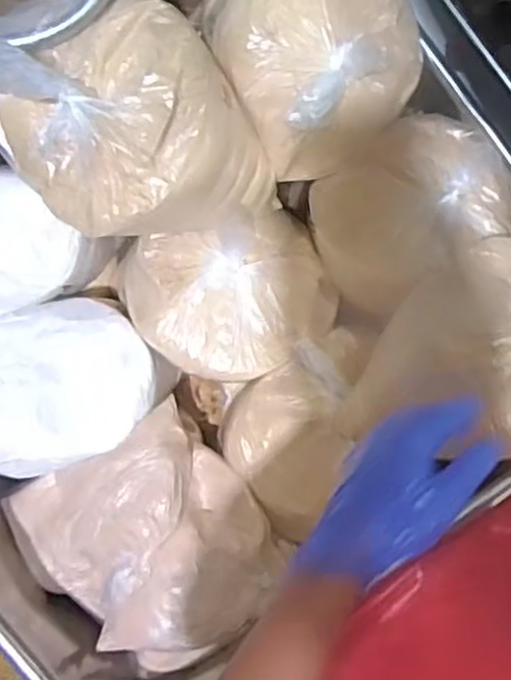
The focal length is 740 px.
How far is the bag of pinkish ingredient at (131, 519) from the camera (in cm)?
81.7
